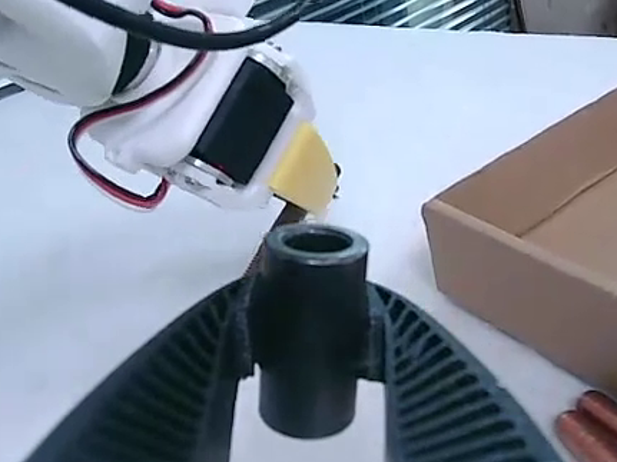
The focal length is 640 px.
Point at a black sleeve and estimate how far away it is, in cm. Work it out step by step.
Pixel: (309, 343)
Opposite edges: (309, 223), (309, 438)
Span in pixels = 438 - 223 = 215 px
Physical span ≈ 4.1 cm
Distance from the camera = focal length · physical span / span in pixels = 640 · 4.1 / 215 = 12.2 cm
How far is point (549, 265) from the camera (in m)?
0.19
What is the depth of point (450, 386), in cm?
9.6
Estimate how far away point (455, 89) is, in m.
0.46
